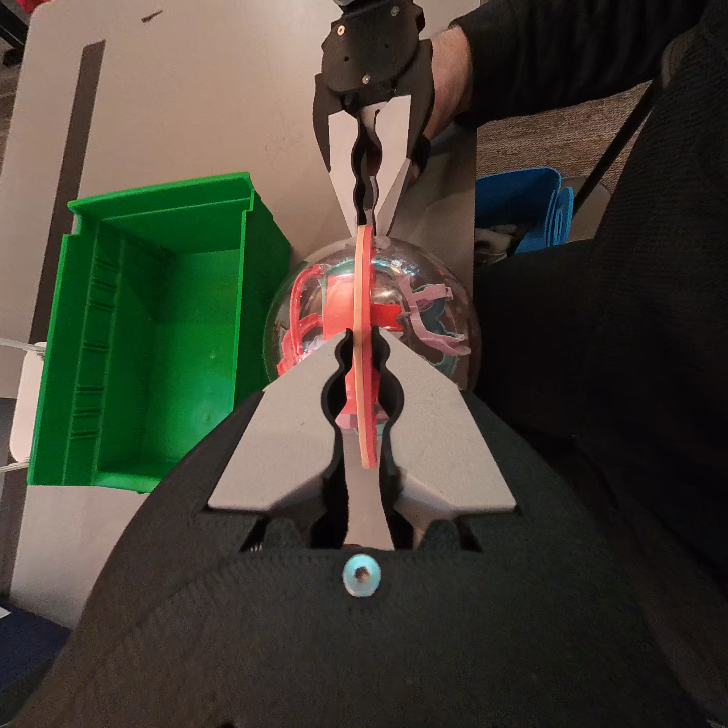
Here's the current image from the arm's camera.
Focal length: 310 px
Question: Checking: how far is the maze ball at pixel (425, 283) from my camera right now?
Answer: 16.9cm

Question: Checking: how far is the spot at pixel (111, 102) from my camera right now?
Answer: 46.4cm

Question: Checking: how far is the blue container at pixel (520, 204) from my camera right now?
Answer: 83.0cm

